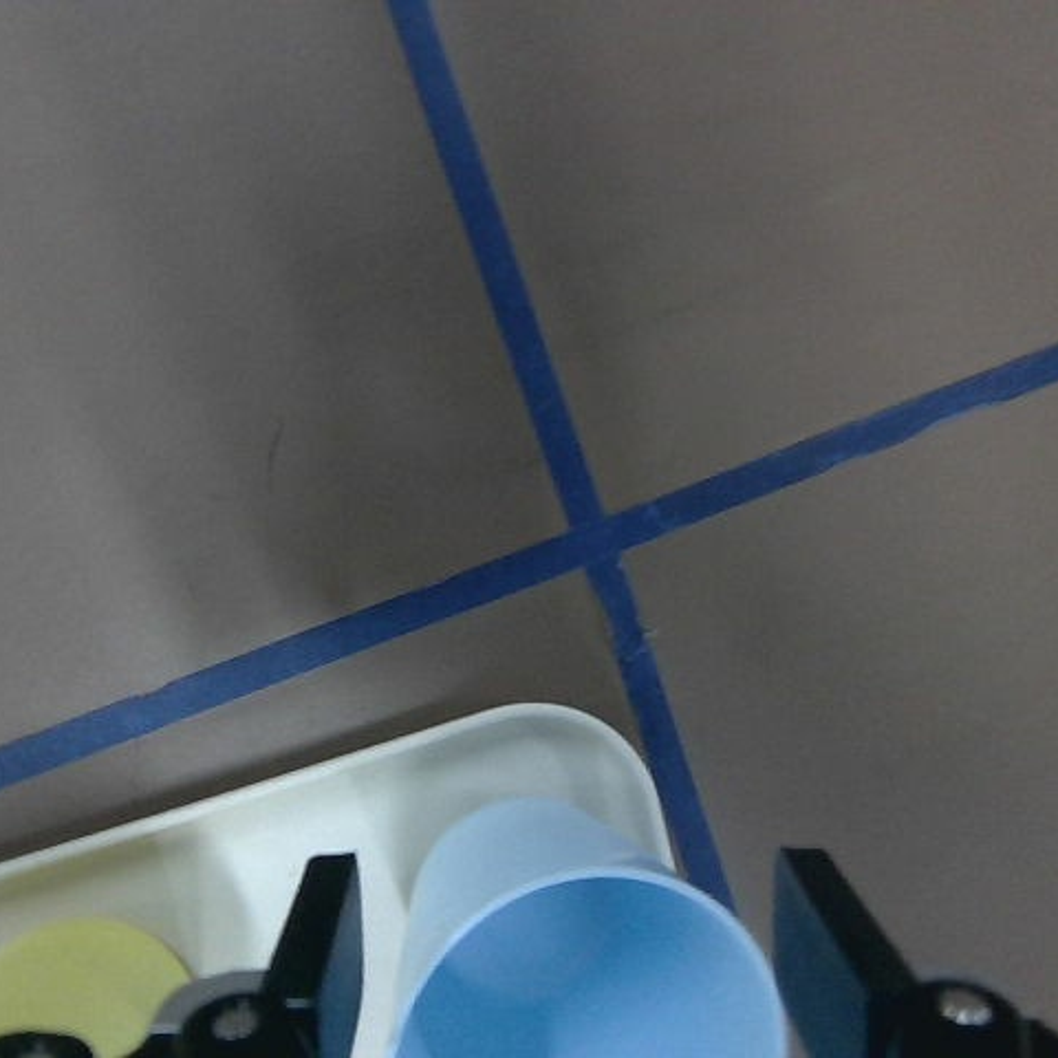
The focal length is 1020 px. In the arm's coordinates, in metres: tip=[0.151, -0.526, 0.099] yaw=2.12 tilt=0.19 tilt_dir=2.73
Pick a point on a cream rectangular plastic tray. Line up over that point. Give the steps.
Cream rectangular plastic tray: at (203, 871)
Where the gripper would land: (475, 751)
Offset right in the picture ≈ -0.070 m
Offset up in the picture ≈ -0.026 m
Picture right, in the arm's axes = (cos(yaw), sin(yaw)) = (cos(2.12), sin(2.12)) = (-0.522, 0.853)
Picture up, in the arm's axes = (-sin(yaw), cos(yaw)) = (-0.853, -0.522)
Move = offset right × picture right + offset up × picture up = -0.070 × (-0.522, 0.853) + (-0.026) × (-0.853, -0.522) = (0.059, -0.046) m
New position = tip + move = (0.151, -0.526) + (0.059, -0.046) = (0.210, -0.572) m
Length of the move = √(0.059² + (-0.046)²) = 0.075 m
Lined up to begin with (within 0.02 m)? 0.075 ≥ 0.02, so no
